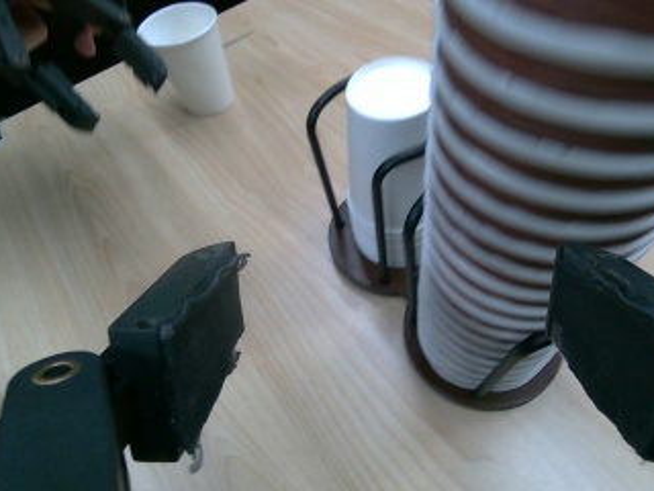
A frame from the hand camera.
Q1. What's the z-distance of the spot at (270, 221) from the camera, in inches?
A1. approximately 15.6 inches

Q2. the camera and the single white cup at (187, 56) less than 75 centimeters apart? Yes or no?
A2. yes

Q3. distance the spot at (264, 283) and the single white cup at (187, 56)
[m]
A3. approximately 0.235 meters

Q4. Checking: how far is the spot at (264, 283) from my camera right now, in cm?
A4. approximately 36.3 centimeters

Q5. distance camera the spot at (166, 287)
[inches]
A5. approximately 3.1 inches

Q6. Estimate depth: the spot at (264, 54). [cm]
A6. approximately 54.5 centimeters

